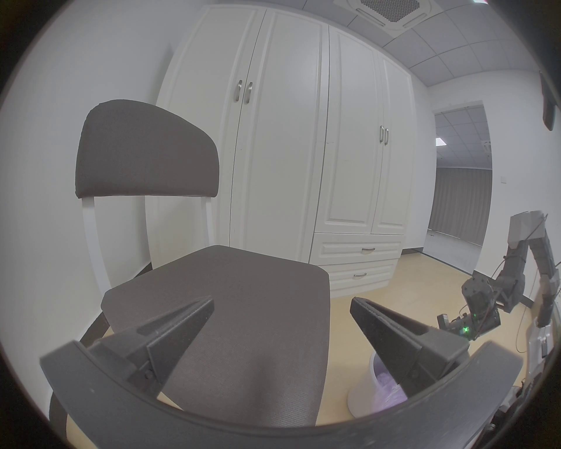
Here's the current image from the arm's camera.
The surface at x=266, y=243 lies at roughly seventy centimetres from the camera.
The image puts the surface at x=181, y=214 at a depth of fifty-eight centimetres.
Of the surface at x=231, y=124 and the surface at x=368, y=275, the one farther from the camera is the surface at x=368, y=275.
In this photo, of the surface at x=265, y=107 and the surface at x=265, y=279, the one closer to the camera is the surface at x=265, y=279.
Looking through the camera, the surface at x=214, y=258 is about thirty-seven centimetres away.
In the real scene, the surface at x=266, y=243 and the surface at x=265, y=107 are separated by sixty-one centimetres, point to point.
